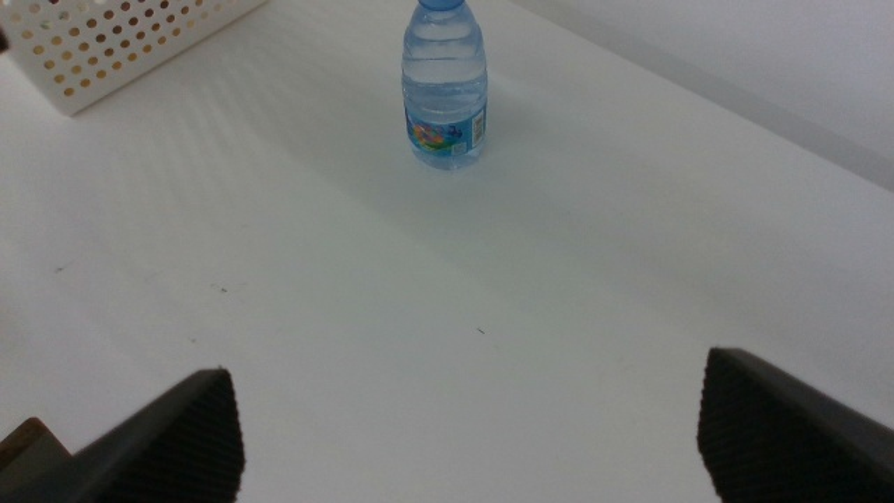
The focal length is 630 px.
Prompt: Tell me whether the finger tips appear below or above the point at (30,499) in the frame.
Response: above

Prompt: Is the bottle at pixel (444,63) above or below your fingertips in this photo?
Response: above

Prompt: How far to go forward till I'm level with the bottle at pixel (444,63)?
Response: around 36.7 centimeters

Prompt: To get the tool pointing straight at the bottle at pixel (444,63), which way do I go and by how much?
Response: 0.8 centimeters to the left; 4.4 centimeters up

